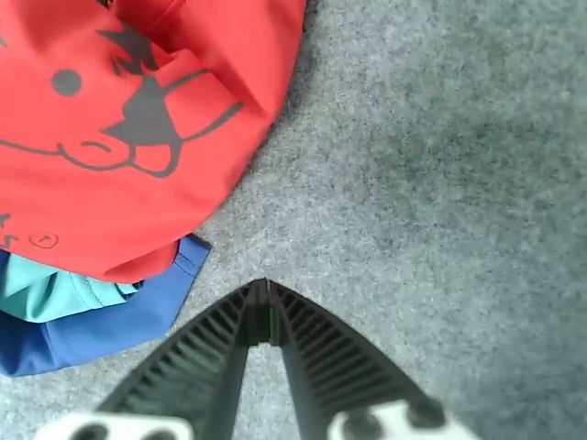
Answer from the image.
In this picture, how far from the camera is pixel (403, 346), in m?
Approximately 0.203 m.
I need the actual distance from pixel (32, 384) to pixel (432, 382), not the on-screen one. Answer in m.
Approximately 0.231 m.
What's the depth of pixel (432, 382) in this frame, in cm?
Approximately 20.1 cm.
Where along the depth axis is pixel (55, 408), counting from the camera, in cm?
Approximately 24.8 cm.
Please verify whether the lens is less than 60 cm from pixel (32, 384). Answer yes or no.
Yes.
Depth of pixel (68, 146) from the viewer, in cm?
Approximately 15.8 cm.
